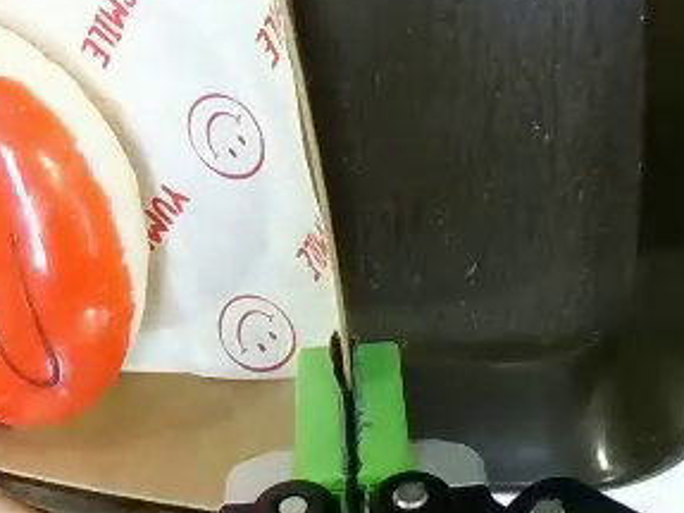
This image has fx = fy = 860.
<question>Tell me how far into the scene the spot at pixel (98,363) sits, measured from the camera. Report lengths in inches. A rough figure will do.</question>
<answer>Approx. 7 inches</answer>
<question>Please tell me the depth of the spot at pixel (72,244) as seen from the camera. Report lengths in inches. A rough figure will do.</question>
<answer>Approx. 6 inches</answer>
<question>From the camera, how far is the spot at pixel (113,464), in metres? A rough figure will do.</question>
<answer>Approx. 0.19 metres</answer>
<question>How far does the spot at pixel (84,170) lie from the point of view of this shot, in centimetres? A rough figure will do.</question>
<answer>Approx. 15 centimetres</answer>
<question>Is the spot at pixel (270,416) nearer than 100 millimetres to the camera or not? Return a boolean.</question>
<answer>False</answer>
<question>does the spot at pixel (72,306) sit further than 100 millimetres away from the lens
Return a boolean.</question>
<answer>True</answer>
